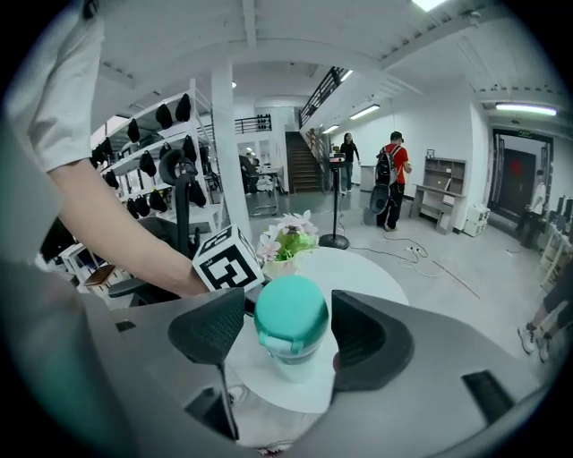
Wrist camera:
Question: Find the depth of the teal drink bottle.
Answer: Looks like 8 centimetres.

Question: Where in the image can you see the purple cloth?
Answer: I don't see a purple cloth.

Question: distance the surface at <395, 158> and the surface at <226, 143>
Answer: ~244 centimetres

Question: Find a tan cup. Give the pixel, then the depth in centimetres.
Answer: This photo doesn't show any tan cup.

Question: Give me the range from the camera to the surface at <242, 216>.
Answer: It's roughly 194 centimetres from the lens.

